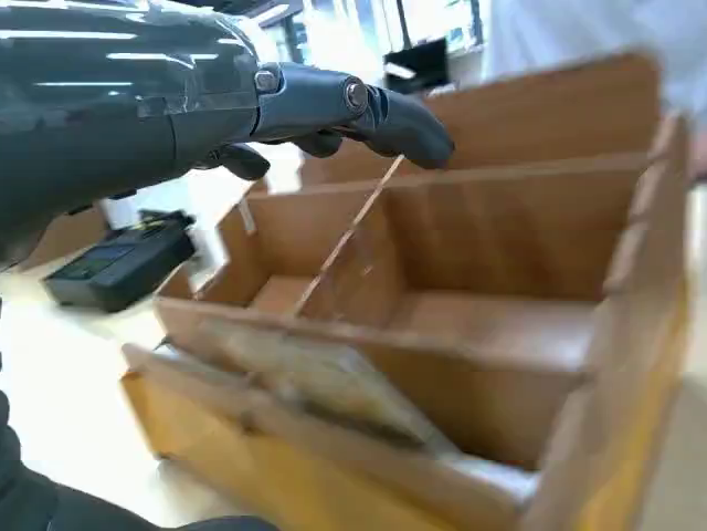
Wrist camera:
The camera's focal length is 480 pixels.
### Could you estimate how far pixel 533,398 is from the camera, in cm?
11.7 cm

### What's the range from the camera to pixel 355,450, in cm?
12.6 cm

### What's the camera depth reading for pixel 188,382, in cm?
18.1 cm

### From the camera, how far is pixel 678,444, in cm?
18.2 cm

